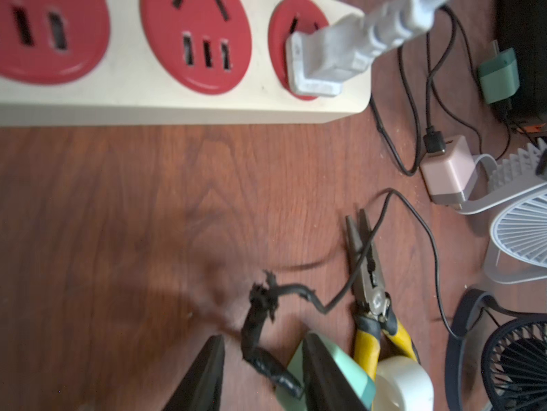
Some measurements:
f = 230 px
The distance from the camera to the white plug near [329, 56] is 88 mm.
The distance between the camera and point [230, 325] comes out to 109 mm.
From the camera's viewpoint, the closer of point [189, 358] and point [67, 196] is point [67, 196].
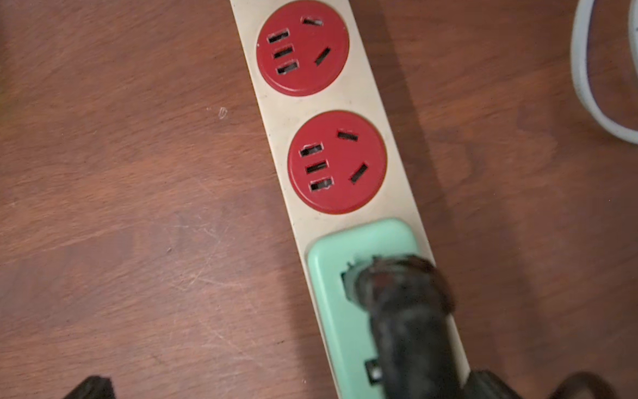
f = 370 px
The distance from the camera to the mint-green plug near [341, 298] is 115 mm.
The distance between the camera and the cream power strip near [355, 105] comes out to 129 mm.
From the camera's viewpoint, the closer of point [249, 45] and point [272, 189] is point [249, 45].
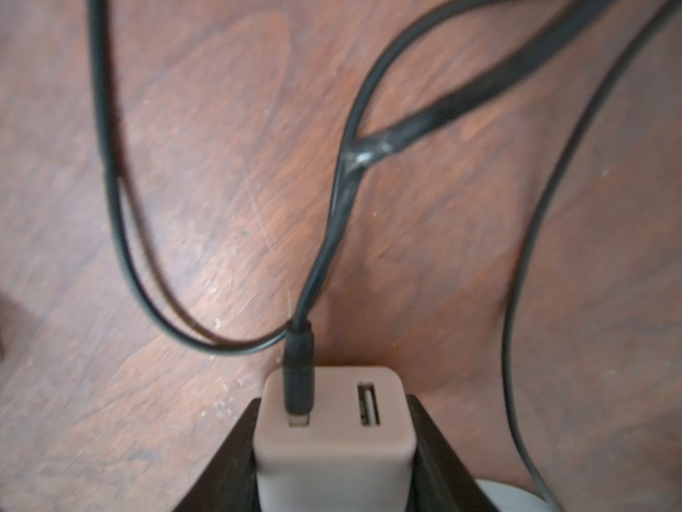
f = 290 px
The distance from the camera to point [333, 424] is 75 mm.
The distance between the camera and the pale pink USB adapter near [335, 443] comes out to 72 mm.
